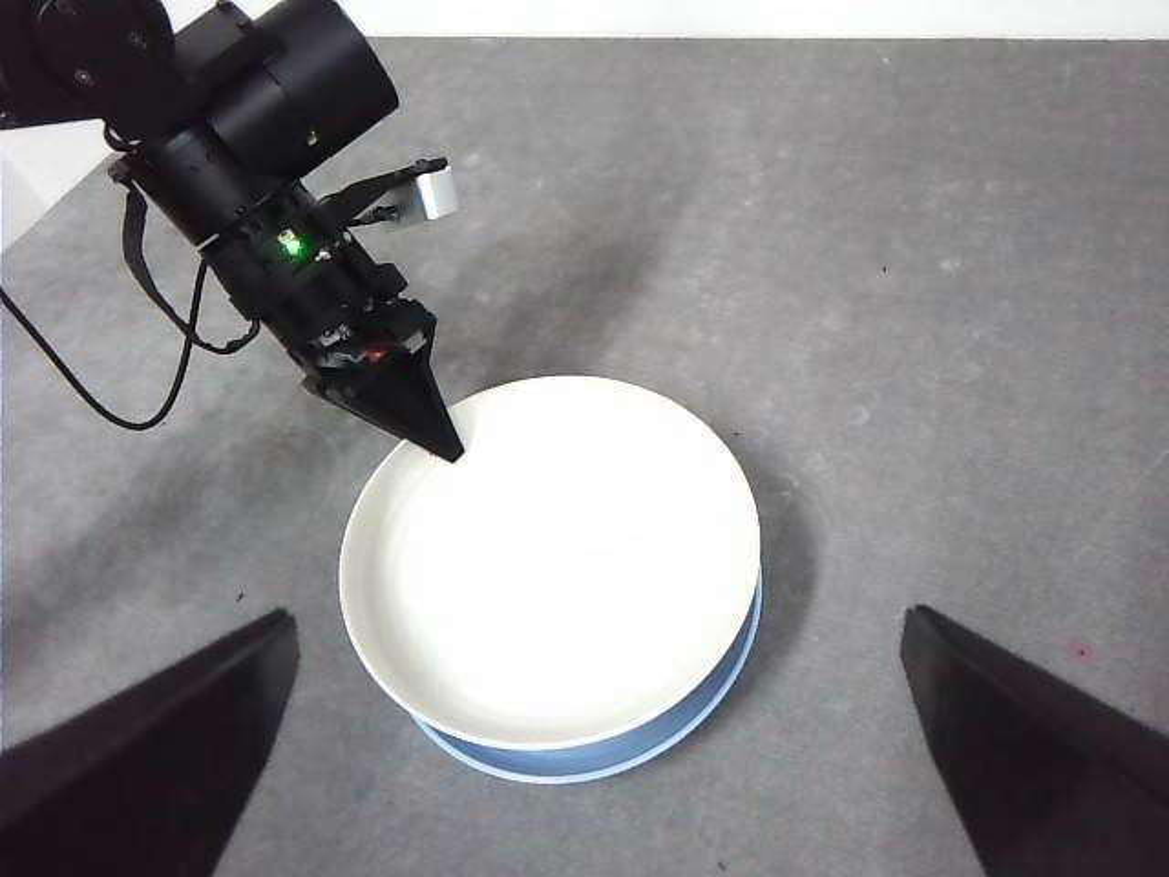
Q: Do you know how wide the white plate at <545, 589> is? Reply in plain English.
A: 20.0 centimeters or so.
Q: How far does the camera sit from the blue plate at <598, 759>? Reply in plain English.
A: Depth: 36.3 centimeters.
